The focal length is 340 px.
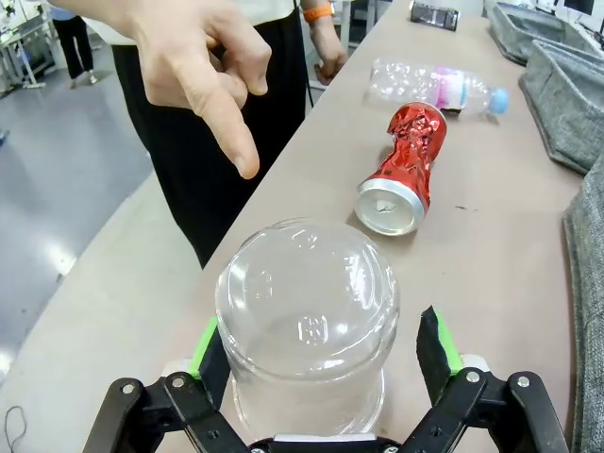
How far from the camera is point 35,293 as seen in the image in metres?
1.270

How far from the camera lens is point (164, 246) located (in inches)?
55.73

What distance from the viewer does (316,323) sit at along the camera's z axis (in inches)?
4.52

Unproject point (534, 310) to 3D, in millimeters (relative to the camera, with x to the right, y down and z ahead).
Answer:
(166, 57, 206)

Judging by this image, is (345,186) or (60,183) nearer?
(345,186)

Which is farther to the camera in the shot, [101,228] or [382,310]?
[101,228]

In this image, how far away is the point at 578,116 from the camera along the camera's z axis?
268 millimetres

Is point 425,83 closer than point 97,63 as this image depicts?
Yes

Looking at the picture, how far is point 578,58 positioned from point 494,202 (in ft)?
1.409

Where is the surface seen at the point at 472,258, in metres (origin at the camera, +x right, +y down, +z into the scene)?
(0.125, 0.020, 0.238)

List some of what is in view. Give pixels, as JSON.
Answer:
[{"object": "clear plastic cup", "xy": [307, 293]}]

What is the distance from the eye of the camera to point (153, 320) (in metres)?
1.180

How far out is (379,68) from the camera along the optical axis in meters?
0.357

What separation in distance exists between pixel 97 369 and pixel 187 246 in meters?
0.641

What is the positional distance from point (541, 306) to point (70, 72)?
395.5 centimetres

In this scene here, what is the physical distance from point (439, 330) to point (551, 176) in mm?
302

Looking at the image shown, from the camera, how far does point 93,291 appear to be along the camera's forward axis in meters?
1.259

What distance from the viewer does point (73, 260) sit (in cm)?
140.3
